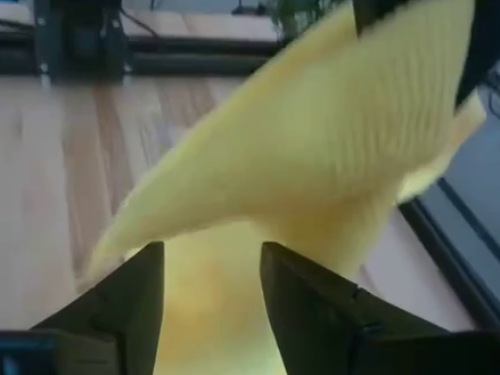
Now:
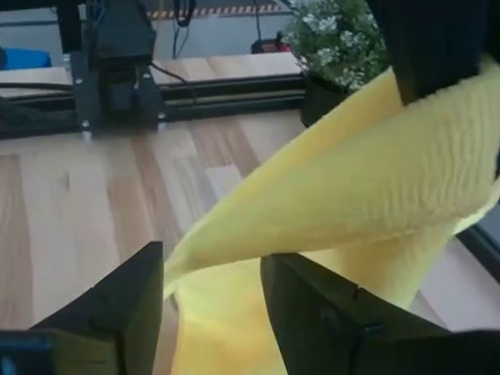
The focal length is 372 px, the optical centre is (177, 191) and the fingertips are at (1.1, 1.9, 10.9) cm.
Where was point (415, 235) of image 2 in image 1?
[367, 193]
